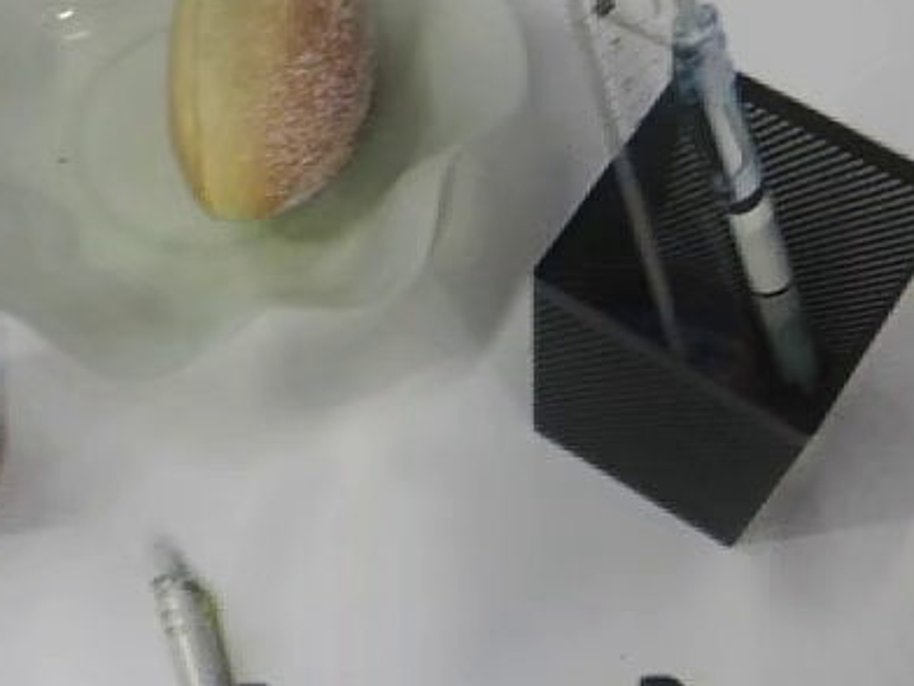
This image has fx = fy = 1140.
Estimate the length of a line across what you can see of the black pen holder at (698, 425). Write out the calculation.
Physical size ~ 11.6 cm
Edges: (601, 468), (823, 118)
Size in pixels = sqrt((823 - 601)**2 + (468 - 118)**2) = 414 px
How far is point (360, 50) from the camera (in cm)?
34.6
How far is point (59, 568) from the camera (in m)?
0.355
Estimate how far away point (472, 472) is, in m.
0.355
